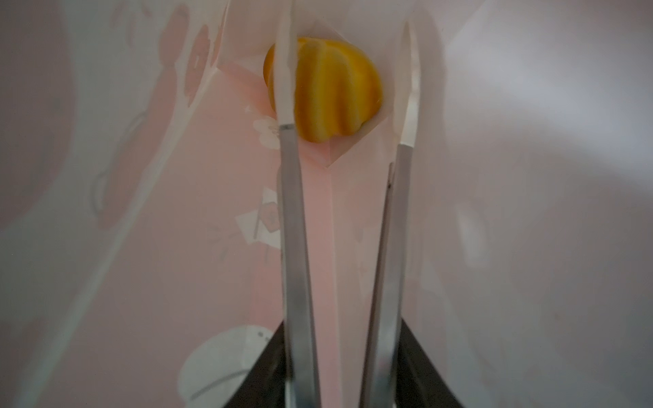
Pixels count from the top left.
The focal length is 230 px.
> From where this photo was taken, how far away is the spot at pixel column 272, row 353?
7.0 cm.
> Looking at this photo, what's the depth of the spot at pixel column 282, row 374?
6.9 cm.
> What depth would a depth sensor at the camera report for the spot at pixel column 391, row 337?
7.2 cm.
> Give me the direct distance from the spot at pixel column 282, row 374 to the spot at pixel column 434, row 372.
4.4 cm.
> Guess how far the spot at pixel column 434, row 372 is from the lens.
6.0 cm.
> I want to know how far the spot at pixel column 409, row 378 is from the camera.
6.1 cm.
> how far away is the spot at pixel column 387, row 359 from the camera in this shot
6.9 cm.
